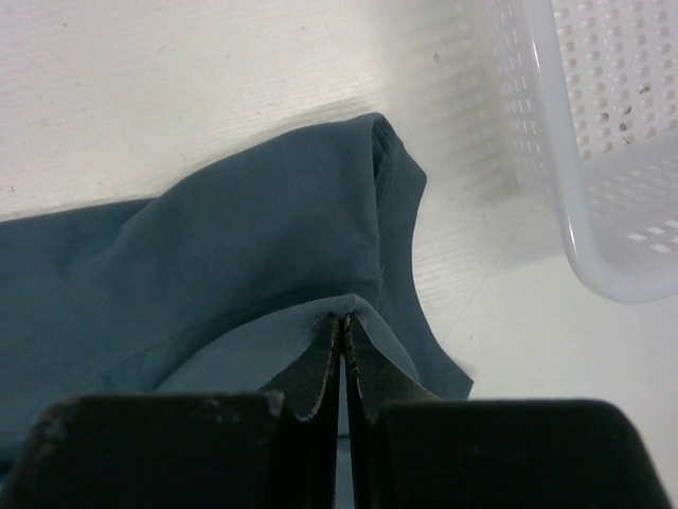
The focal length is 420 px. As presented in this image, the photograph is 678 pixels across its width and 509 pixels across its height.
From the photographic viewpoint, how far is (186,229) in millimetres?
233

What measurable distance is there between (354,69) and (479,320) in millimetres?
180

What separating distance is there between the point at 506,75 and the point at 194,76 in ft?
0.549

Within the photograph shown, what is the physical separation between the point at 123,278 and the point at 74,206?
0.048 m

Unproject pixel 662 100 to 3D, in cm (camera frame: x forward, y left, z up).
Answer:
(26.5, -20.3, 10.4)

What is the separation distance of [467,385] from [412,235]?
0.379ft

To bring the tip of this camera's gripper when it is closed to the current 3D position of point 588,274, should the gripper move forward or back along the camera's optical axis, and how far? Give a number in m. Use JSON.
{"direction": "forward", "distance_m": 0.020}

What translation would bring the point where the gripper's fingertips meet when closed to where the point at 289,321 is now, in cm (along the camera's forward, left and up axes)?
(7.7, 3.0, -1.5)

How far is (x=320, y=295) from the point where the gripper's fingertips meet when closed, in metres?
0.109

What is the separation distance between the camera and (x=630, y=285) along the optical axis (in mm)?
177

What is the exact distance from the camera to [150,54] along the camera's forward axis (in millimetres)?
219

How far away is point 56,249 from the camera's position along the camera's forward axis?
229mm

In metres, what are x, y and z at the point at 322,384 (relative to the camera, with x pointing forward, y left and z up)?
(0.084, 0.005, -0.025)

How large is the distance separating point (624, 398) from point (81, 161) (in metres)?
0.408

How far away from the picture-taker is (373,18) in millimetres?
232

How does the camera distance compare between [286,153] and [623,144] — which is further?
[623,144]

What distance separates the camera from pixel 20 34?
0.209 metres

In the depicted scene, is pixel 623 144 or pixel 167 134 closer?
pixel 167 134

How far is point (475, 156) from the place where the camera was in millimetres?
258

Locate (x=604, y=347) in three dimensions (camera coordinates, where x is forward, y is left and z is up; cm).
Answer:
(30.7, -19.1, -6.4)

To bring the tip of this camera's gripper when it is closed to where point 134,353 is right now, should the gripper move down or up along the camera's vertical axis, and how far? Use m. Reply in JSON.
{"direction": "down", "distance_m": 0.038}

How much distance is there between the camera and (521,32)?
0.482 feet

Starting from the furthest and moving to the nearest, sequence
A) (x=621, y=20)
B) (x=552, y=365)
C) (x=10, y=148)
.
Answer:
(x=552, y=365), (x=621, y=20), (x=10, y=148)

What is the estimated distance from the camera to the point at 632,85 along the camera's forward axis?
25.9cm

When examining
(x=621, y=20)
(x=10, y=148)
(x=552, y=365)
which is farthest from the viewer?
(x=552, y=365)

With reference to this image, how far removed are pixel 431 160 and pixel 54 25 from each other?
0.214m

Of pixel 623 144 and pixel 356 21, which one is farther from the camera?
pixel 623 144
